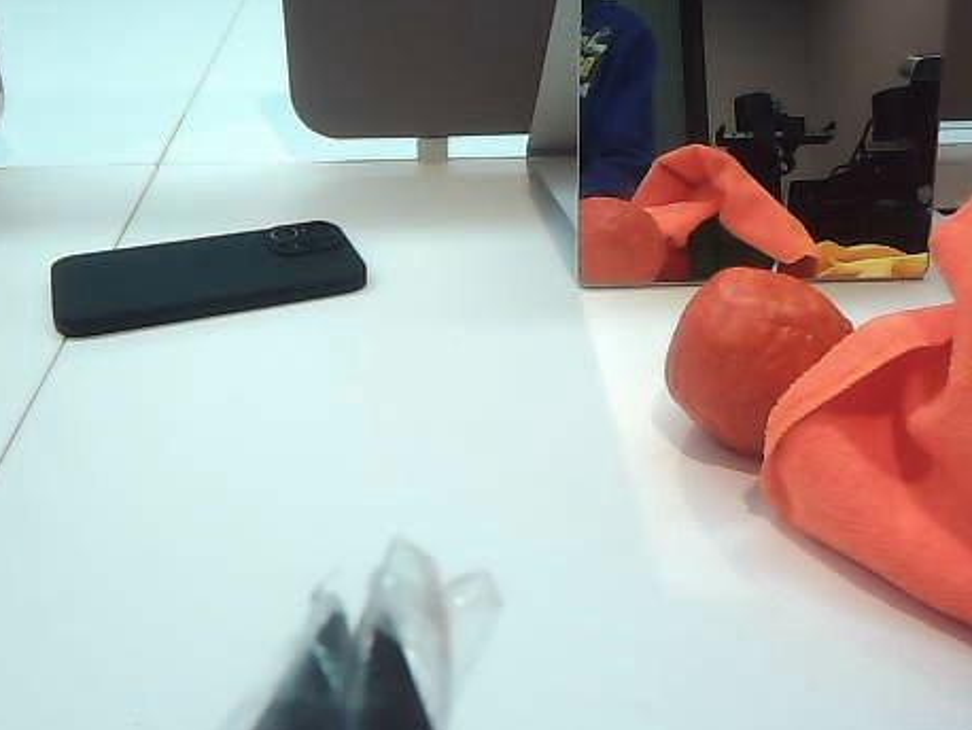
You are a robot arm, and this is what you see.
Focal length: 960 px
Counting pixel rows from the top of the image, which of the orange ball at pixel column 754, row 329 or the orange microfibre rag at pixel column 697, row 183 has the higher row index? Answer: The orange ball
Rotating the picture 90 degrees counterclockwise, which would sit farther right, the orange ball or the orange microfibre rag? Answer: The orange ball
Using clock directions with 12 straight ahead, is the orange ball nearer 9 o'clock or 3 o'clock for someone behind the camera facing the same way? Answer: 3 o'clock
